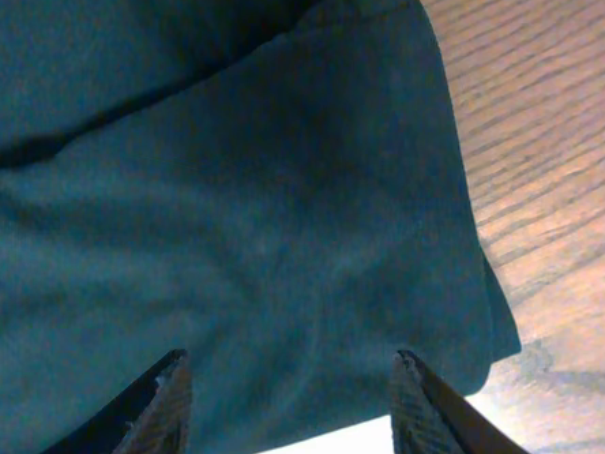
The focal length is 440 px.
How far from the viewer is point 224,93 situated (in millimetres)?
146

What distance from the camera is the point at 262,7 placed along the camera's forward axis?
0.142 m

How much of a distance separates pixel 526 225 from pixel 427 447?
0.115m

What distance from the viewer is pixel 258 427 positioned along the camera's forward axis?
168 millimetres

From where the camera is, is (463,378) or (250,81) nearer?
(250,81)

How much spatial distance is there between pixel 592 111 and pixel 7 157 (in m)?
0.203

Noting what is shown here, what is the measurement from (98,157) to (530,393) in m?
0.185

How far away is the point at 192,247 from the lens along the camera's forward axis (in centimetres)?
15.6

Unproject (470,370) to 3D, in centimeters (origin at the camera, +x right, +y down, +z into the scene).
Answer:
(6.4, 5.4, 16.9)

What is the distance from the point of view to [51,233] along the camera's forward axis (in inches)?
5.96

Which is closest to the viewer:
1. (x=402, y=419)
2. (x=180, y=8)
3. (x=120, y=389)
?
(x=402, y=419)

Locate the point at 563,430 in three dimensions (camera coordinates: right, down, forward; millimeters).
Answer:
(106, 82, 181)

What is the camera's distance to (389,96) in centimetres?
14.7

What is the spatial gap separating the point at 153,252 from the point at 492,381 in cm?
13.9

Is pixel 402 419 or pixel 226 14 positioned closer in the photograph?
pixel 402 419

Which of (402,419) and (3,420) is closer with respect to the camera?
(402,419)

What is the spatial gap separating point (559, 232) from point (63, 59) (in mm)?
183

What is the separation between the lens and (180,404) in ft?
0.284

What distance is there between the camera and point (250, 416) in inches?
6.58

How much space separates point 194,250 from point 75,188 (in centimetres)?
4.6

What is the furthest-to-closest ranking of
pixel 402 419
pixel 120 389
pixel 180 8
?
pixel 120 389, pixel 180 8, pixel 402 419

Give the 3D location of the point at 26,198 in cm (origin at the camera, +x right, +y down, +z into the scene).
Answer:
(-9.6, -1.0, 14.9)

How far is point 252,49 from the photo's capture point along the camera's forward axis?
14.5 centimetres
